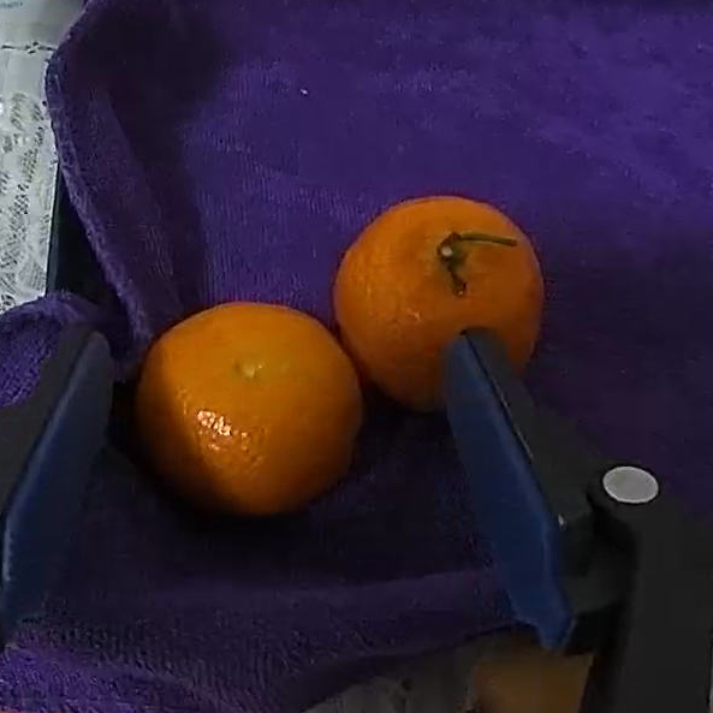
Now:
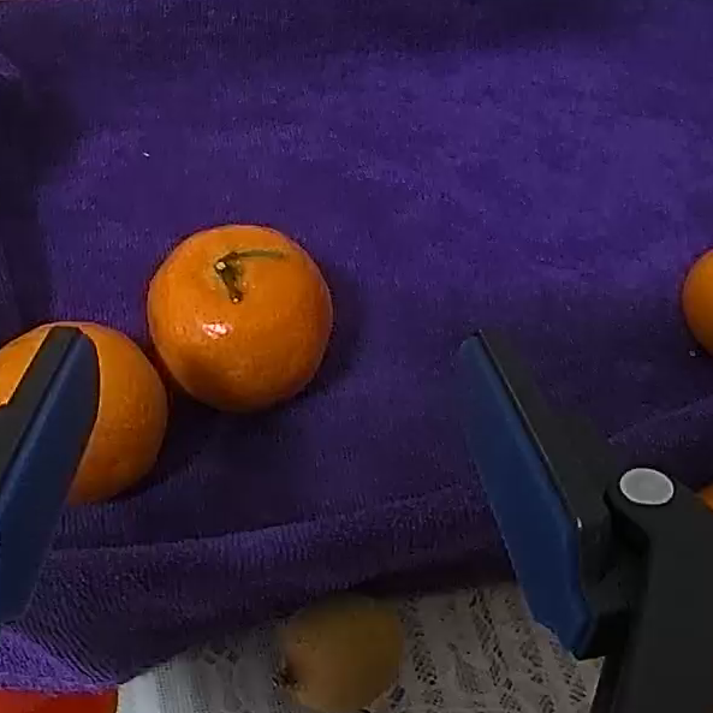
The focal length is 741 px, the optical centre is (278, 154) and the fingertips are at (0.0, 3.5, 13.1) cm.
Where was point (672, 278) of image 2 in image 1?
out of view
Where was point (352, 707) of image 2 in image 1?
out of view
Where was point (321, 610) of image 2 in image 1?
[515, 641]
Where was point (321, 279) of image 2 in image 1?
[536, 263]
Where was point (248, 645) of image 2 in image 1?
[426, 672]
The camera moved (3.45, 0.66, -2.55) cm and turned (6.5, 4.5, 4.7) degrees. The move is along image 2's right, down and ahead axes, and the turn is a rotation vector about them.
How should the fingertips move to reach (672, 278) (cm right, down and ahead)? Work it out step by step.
Match in image 1: out of view, so can't triangulate
Depth ~ 21.0 cm
Right of the camera ~ 12.6 cm
Down from the camera ~ 4.0 cm
Offset = (right, down, depth) - fingertips = (12.6, 4.0, 21.0) - (0.0, 3.5, 13.1) = (12.6, 0.5, 7.9) cm
Would the fingertips close on that exact spot? no
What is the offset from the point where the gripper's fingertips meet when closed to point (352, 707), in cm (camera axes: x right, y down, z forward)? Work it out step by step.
Match in image 1: out of view, so can't triangulate
Depth ~ 11.2 cm
Right of the camera ~ 1.4 cm
Down from the camera ~ 10.6 cm
Offset = (right, down, depth) - fingertips = (1.4, 10.6, 11.2) - (0.0, 3.5, 13.1) = (1.4, 7.1, -1.9) cm
Would the fingertips close on that exact spot? no
